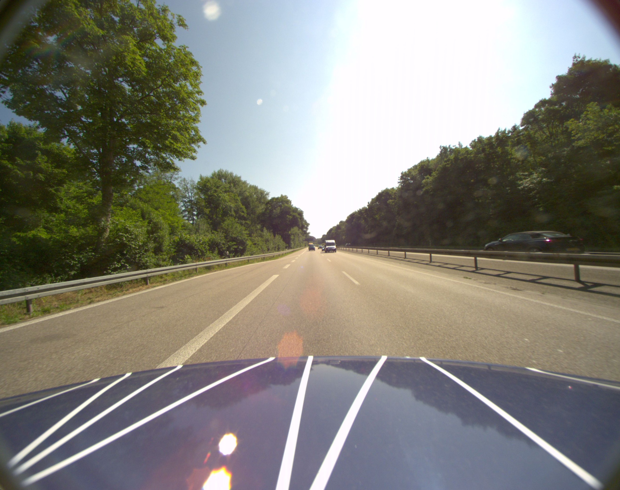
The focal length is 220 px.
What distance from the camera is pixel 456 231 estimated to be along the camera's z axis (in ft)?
115

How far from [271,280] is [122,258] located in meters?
6.71

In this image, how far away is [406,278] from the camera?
9.94m

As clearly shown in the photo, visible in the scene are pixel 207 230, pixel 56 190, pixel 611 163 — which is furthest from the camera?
pixel 207 230

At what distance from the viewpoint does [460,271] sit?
1097cm

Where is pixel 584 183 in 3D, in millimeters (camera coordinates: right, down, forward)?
(23738, -5500, 18887)

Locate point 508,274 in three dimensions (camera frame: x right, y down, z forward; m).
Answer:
(8.19, 1.12, 9.03)

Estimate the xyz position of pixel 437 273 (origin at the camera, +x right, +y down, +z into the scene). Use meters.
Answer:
(6.54, 1.36, 11.25)

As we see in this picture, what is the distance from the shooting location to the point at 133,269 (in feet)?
35.8

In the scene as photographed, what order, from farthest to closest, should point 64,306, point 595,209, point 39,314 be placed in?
point 595,209, point 64,306, point 39,314

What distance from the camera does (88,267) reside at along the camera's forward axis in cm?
870

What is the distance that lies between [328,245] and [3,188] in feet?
129

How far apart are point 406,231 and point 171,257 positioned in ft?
158

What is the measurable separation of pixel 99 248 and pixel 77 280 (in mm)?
1453

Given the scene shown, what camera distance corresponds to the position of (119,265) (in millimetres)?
9702

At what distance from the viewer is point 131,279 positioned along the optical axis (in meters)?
8.80

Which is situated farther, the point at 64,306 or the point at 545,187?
the point at 545,187

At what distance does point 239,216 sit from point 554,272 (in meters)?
72.9

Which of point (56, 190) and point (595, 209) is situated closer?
point (56, 190)

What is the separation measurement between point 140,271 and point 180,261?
3.19 m

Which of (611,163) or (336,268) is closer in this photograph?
(336,268)

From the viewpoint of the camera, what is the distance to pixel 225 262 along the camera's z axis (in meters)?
17.2

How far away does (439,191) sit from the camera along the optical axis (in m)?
37.6
